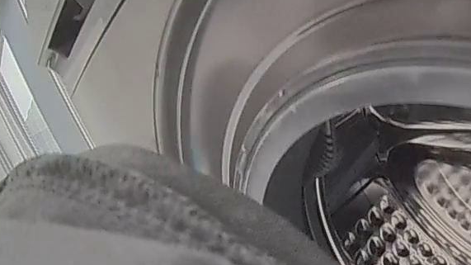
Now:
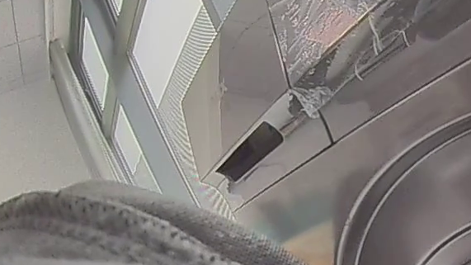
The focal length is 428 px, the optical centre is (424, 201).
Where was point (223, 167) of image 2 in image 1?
[54, 42]
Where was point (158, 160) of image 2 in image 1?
[44, 94]
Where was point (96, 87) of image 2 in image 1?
out of view
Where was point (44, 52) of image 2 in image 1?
out of view
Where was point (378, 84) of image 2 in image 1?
out of view
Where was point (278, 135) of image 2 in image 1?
out of view
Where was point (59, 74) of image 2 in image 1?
out of view
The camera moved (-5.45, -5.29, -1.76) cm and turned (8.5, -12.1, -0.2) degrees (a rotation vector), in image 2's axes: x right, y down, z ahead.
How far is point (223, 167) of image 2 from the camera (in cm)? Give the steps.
Same point in image 1: (54, 42)
Lens distortion: too large to triangulate
Depth: about 33.7 cm
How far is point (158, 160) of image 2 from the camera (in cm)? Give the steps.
Same point in image 1: (44, 94)
Lens distortion: too large to triangulate
Depth: about 227.1 cm
